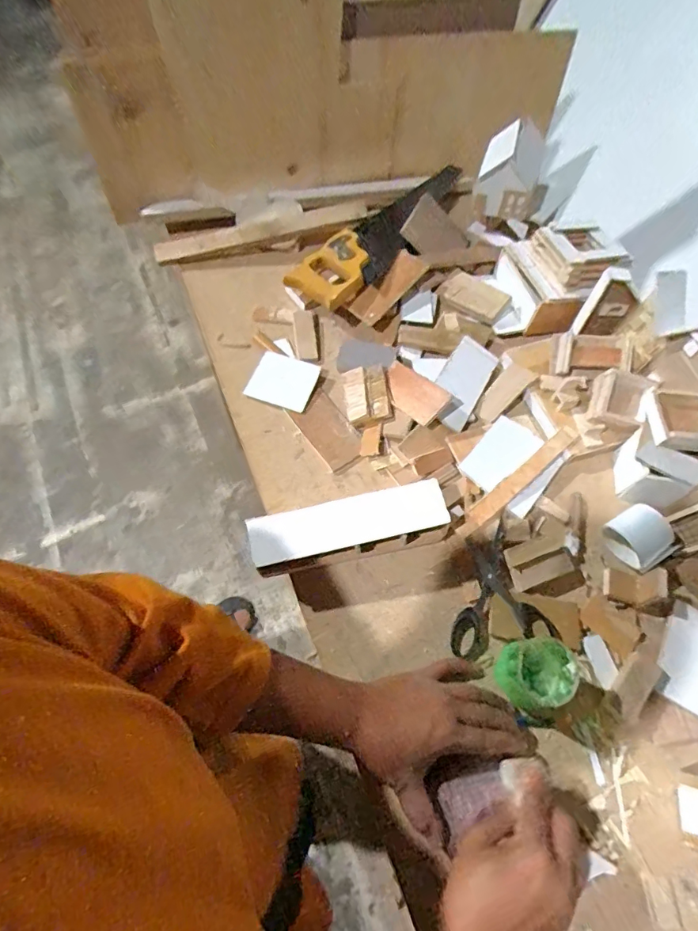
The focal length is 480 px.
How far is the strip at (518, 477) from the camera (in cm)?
54.8
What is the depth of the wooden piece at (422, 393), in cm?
57.6
